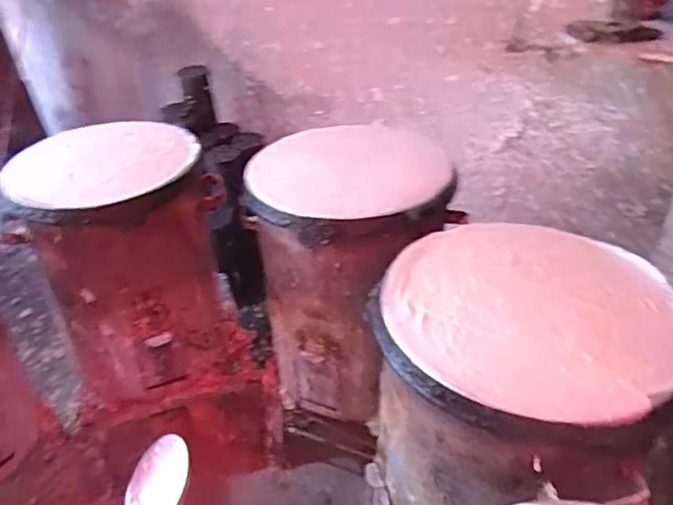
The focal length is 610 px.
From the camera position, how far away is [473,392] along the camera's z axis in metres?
0.702

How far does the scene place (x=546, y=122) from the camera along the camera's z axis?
1492 mm

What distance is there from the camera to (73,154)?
1220mm

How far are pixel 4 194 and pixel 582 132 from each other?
49.29 inches

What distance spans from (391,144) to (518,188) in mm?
516

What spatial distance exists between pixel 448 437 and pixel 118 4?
6.361 feet

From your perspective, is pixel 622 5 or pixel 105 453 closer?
pixel 622 5

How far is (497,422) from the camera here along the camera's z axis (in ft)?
2.285

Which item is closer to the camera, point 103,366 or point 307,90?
point 103,366

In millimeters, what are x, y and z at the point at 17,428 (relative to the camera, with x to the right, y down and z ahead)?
(-631, 347, 1164)

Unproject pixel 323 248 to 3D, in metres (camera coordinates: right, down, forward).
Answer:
(-0.023, -0.007, 1.039)

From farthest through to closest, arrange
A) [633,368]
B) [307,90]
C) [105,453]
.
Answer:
[307,90]
[105,453]
[633,368]

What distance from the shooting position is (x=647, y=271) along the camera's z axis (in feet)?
2.892

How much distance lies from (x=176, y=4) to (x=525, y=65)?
3.765 feet

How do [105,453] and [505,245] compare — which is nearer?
[505,245]

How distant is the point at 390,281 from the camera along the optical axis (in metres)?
0.869

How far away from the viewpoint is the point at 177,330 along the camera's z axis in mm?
1243

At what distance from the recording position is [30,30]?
7.669 ft

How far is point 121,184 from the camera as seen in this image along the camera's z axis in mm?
1059

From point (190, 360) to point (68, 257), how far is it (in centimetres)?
34.4

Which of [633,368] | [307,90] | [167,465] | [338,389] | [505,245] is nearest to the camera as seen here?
[167,465]

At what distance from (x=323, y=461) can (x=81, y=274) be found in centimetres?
77.5

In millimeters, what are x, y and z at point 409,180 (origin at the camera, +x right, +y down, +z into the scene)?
(141, -141, 1199)
